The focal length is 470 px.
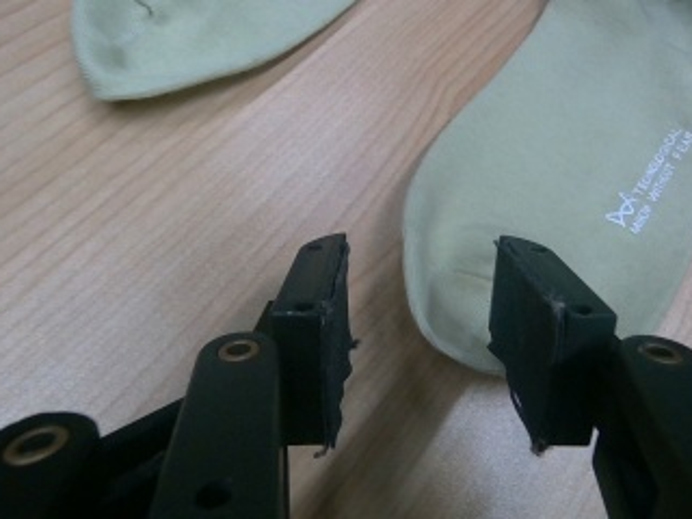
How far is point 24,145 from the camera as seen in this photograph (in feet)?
0.428

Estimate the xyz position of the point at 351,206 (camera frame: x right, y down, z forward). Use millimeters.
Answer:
(2, -15, 130)

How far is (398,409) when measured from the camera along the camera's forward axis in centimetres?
11.0

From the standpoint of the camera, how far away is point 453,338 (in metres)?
0.113

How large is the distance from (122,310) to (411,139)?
0.091m

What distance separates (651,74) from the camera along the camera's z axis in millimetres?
150

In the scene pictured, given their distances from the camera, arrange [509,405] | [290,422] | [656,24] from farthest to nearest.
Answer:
[656,24] > [509,405] > [290,422]

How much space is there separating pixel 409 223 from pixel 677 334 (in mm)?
80

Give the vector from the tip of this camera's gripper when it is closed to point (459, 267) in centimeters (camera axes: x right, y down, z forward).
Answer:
(1.2, -0.6, 0.7)

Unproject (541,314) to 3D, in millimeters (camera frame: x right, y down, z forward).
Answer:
(32, 9, 74)

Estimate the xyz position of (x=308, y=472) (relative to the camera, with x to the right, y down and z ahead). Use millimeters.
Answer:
(-8, 47, 104)

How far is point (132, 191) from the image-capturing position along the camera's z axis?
12.7cm

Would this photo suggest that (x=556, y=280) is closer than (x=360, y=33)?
Yes

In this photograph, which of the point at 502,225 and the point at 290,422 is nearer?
the point at 290,422

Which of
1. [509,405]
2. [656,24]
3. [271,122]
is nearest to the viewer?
[509,405]

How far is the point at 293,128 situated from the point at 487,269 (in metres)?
0.069

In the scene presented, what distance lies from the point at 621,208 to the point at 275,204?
0.100 metres

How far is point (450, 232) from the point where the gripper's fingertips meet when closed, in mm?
23

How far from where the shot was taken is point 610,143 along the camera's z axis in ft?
0.462

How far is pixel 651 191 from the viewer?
13.4cm

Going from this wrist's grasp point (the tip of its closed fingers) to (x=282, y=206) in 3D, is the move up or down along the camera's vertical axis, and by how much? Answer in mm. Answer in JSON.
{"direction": "up", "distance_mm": 22}

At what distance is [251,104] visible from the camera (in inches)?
5.54

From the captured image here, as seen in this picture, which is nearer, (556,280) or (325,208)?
(556,280)

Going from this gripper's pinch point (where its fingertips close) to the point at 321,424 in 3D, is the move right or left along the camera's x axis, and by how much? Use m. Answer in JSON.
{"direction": "left", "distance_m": 0.021}

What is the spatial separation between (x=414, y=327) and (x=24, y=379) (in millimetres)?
89

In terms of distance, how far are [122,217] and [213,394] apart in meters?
0.080

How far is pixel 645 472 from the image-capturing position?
0.058 m
